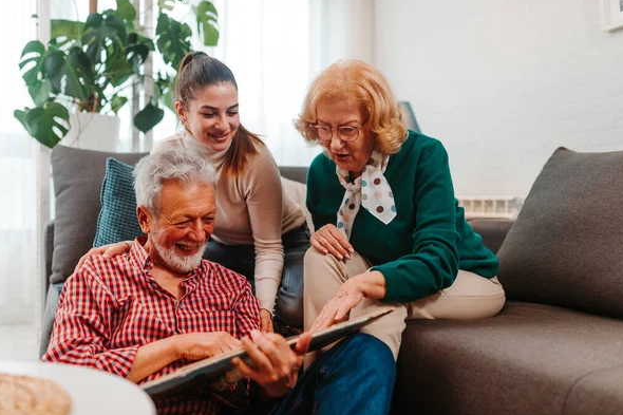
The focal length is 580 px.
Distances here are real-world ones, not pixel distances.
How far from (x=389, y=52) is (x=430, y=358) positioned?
2897mm

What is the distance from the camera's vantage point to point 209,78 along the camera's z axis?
1.69m

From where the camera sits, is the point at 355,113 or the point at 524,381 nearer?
the point at 524,381

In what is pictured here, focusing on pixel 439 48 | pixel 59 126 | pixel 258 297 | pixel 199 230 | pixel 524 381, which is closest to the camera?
pixel 524 381

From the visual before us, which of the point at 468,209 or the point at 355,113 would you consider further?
the point at 468,209

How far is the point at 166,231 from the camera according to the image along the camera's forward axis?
4.20 feet

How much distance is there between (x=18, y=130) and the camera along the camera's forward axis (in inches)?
123

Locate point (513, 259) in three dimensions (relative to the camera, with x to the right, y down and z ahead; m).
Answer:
(0.61, 0.16, 1.74)

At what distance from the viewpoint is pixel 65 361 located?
3.42ft

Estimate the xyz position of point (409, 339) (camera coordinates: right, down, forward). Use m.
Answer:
(0.23, 0.30, 1.33)

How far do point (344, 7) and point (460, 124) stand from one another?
1.26m

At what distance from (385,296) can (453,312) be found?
25 centimetres

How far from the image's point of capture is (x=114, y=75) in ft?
9.50

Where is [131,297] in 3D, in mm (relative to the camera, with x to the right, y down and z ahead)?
(-380, 189, 1216)

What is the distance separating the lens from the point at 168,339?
3.64 ft

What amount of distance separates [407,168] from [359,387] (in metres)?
0.60

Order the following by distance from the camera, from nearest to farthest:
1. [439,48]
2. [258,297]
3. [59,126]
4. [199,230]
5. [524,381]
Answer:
[524,381]
[199,230]
[258,297]
[59,126]
[439,48]

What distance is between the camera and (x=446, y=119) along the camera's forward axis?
329 cm

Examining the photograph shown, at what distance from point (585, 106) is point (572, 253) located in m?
1.16

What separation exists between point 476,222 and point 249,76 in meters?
1.93

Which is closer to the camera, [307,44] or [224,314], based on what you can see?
[224,314]

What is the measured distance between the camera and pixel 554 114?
2.62 meters

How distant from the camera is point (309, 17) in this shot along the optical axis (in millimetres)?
3790
